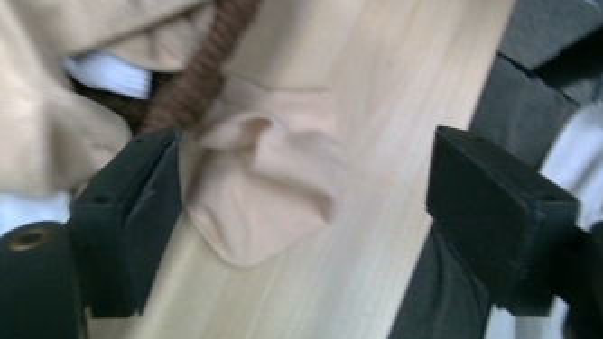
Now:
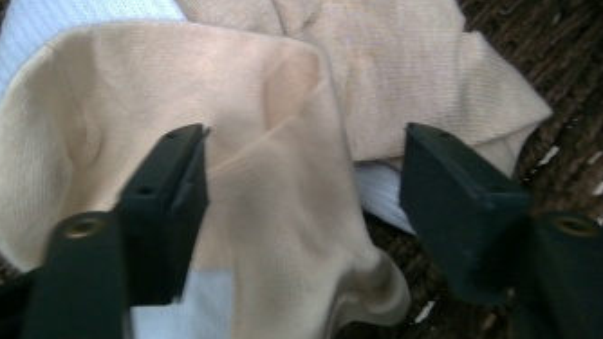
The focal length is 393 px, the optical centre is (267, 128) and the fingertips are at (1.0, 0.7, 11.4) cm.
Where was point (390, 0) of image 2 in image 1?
out of view
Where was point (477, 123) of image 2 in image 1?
[149, 9]
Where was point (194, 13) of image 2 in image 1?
out of view
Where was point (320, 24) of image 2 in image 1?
out of view
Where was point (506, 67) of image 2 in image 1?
out of view
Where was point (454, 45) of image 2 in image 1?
out of view
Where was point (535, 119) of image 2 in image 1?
[191, 0]
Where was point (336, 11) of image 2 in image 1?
out of view
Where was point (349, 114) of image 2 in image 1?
[63, 21]
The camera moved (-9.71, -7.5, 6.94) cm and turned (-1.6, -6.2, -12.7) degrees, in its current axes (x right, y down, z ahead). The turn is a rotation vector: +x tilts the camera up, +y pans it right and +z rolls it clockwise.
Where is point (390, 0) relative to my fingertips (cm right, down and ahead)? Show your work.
Match in image 1: out of view, so can't triangulate
Estimated depth ~ 13.5 cm
Right of the camera = (x - centre x) * depth / focal length = (390 - 267) * 13.5 / 393 = 4.2 cm
Down from the camera = (y - centre y) * depth / focal length = (0 - 128) * 13.5 / 393 = -4.4 cm
From the fingertips = (right, down, depth) - fingertips = (4.2, -4.4, 13.5) - (1.0, 0.7, 11.4) = (3.2, -5.1, 2.1) cm
Between the fingers? no
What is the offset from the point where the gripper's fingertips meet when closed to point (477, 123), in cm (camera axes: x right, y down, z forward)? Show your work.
Match in image 1: (149, 9)
Lens distortion: small
Corrected for the turn = (149, 9) rotated by (1.6, 6.2, 12.7) degrees = (222, -18)
Disparity in x = 222 - 477 = -255 px
Pixels from centre = 222 - 267 = -45 px
Depth = (focal length * move right - pixels from centre * move ahead) / disparity = (393 * (-9.71) - (-45) * 6.94) / (-255) = (-3816.03 - (-312.3)) / (-255) = -3503.73 / (-255) = 13.7 cm
Right of the camera = (x - centre x) * depth / focal length = (477 - 267) * 13.7 / 393 = 7.3 cm
Down from the camera = (y - centre y) * depth / focal length = (123 - 128) * 13.7 / 393 = -0.2 cm
From the fingertips = (right, down, depth) - fingertips = (7.3, -0.2, 13.7) - (1.0, 0.7, 11.4) = (6.3, -0.9, 2.3) cm
Between the fingers? no
